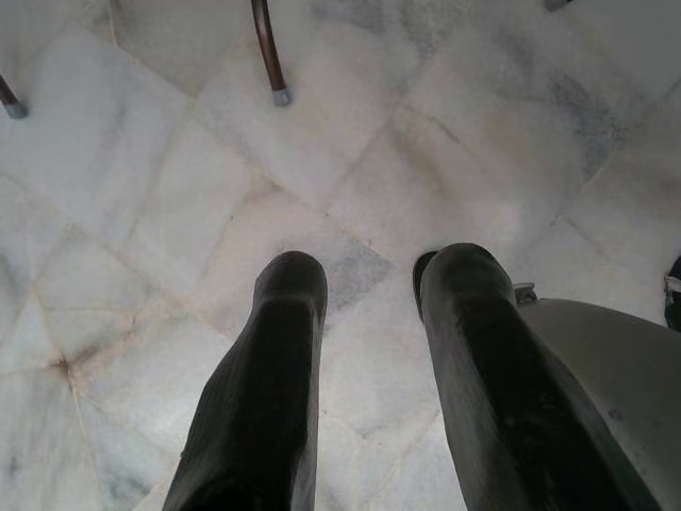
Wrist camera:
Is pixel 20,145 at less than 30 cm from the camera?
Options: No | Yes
No
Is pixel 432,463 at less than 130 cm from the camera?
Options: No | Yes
Yes
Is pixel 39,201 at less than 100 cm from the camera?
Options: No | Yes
Yes
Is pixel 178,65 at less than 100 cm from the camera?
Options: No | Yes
Yes
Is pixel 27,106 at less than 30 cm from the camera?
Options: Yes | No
No
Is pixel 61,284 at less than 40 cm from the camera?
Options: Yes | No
No
